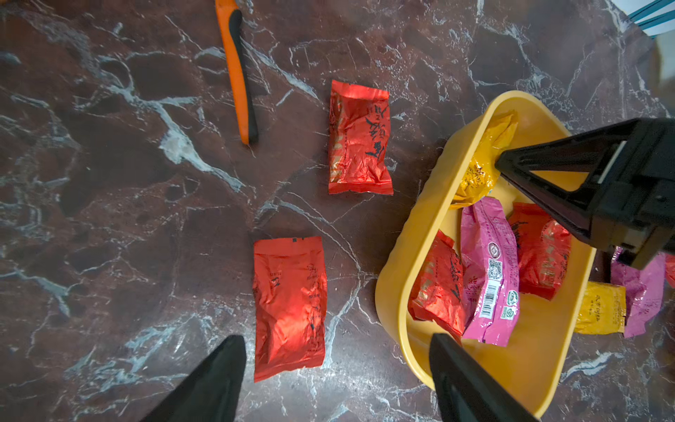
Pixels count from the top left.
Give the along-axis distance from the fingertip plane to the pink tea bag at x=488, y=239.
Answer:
4.9 in
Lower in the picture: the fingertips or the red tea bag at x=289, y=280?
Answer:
the fingertips
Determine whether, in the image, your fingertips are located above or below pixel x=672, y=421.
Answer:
above
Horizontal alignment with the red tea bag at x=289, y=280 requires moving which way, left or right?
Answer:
left
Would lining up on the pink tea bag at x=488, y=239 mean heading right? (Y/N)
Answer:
Y
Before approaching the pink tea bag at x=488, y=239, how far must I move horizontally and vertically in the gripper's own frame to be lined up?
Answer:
5.6 in right / 1.4 in down
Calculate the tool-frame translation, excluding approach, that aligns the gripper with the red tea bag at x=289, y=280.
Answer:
1.4 in left / 1.5 in down
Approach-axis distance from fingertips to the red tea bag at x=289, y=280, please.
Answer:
3.0 in
